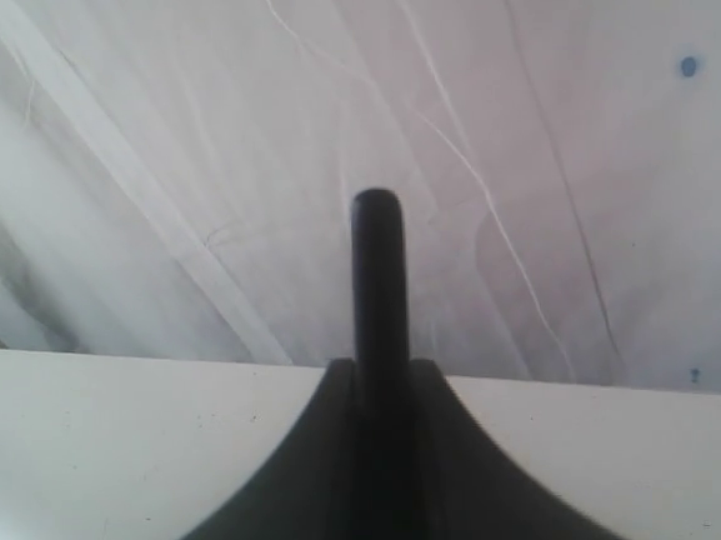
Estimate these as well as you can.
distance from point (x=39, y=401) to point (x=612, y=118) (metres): 0.598
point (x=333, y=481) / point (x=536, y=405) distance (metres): 0.312
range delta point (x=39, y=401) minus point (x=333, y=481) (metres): 0.565
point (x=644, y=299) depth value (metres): 0.421
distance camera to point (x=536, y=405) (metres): 0.367
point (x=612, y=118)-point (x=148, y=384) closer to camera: point (x=612, y=118)
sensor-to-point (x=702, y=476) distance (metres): 0.294
